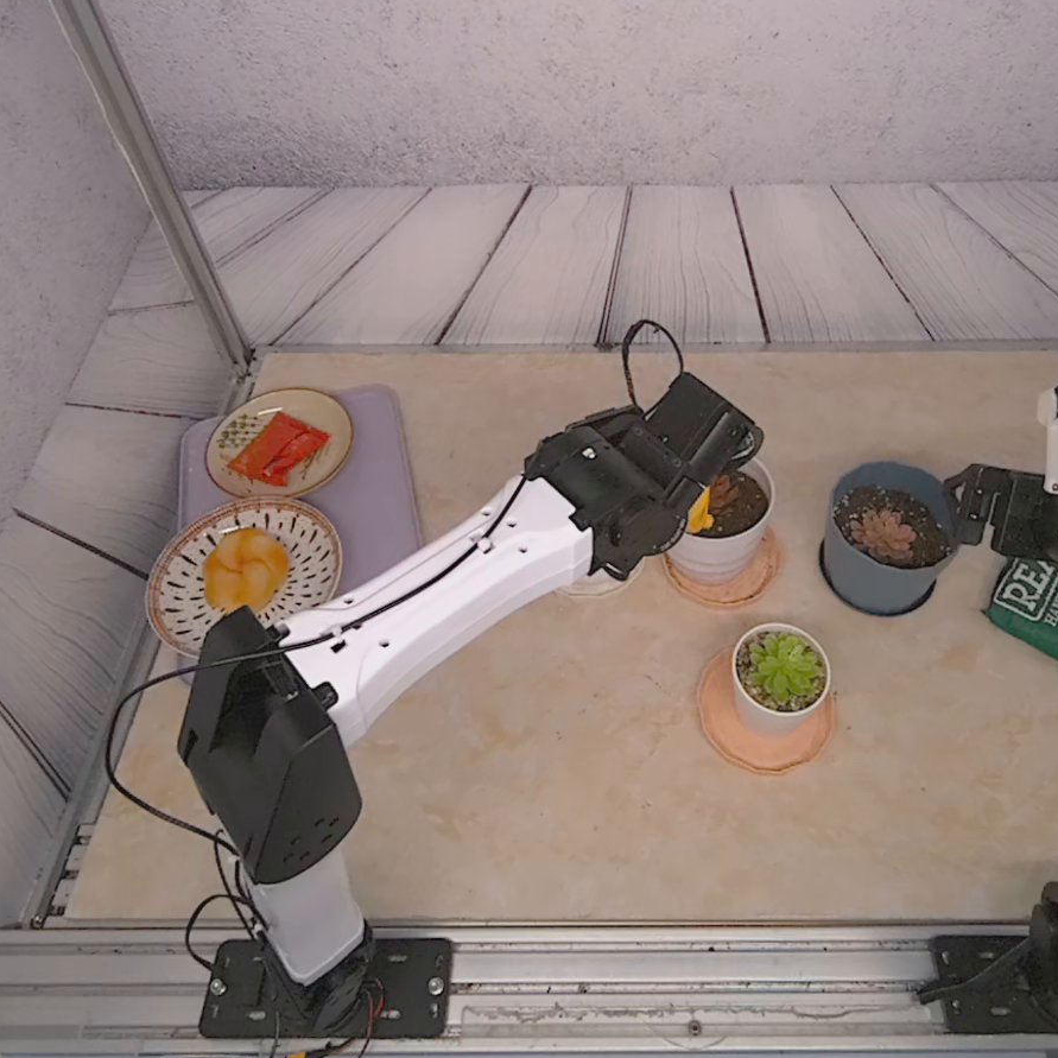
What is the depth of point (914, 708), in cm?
90.5
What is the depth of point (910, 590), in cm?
94.5
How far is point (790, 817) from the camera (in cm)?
83.8
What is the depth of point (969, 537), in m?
0.724
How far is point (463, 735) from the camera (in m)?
0.897
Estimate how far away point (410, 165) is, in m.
1.059
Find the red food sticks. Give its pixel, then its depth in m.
(279, 444), 1.098 m
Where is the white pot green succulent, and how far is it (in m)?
(780, 671), 0.815 m
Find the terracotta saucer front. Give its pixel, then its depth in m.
(740, 746), 0.878 m
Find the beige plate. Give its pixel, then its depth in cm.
(240, 422), 112.7 cm
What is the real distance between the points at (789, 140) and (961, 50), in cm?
19.9
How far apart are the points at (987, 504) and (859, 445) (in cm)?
41.3
